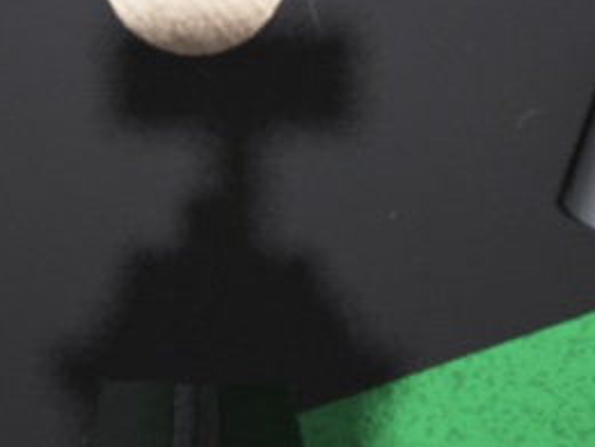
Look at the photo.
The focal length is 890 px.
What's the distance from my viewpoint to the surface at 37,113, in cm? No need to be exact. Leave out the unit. 32
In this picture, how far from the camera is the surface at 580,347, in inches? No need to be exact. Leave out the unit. 16
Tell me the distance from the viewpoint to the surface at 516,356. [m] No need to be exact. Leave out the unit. 0.39
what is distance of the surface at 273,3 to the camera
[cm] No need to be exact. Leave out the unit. 28
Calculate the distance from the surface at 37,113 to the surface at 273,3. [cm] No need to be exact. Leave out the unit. 10
